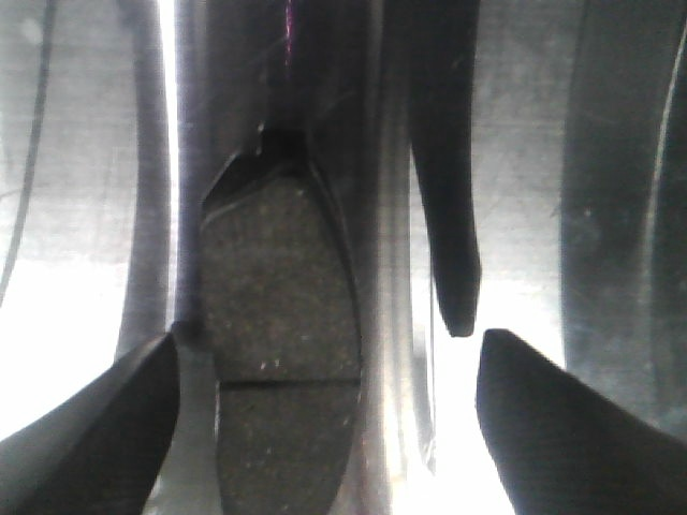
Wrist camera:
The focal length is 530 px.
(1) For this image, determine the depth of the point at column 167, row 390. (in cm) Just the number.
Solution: 11.2
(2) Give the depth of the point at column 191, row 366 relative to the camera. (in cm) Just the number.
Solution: 14.7
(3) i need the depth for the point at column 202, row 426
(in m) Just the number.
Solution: 0.154
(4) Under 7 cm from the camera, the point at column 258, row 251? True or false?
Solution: false
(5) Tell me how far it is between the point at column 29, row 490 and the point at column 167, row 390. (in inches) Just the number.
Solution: 1.9
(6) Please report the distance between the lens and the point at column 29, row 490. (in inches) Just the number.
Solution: 2.5
